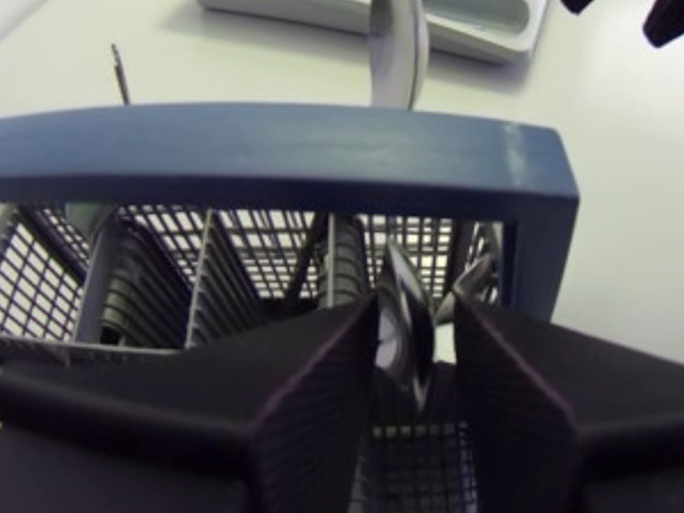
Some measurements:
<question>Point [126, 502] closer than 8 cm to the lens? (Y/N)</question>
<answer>Y</answer>
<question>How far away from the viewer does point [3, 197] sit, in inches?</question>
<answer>3.1</answer>
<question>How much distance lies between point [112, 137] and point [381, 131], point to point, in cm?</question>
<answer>4.4</answer>
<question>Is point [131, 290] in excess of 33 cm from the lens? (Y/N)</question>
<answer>N</answer>
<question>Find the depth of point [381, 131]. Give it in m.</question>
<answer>0.077</answer>
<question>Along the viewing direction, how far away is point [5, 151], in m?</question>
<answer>0.078</answer>
